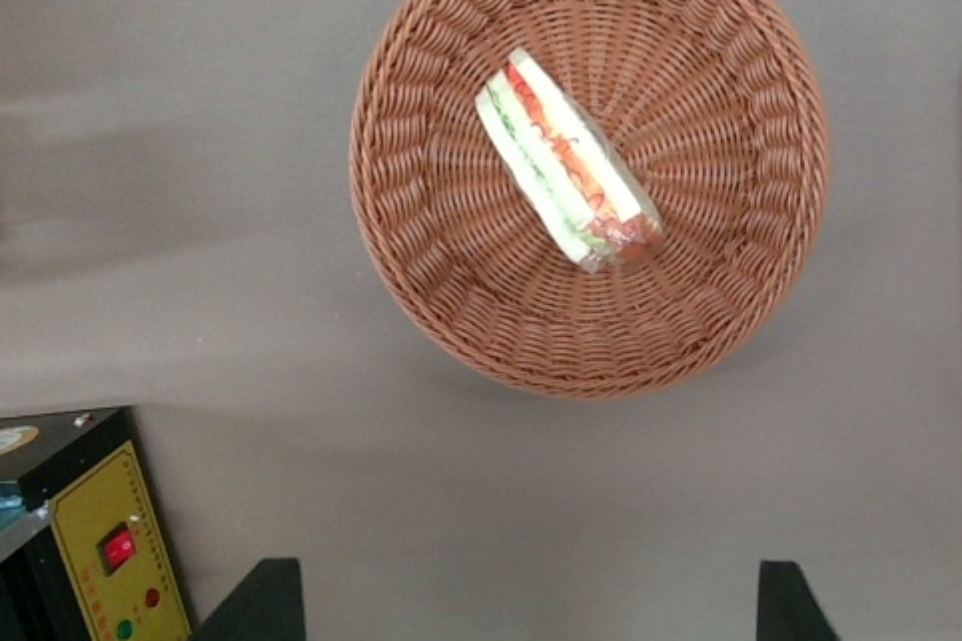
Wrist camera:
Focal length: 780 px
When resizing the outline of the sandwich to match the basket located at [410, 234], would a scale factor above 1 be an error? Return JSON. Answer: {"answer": "no"}
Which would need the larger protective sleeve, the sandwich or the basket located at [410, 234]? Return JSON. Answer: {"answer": "the basket"}
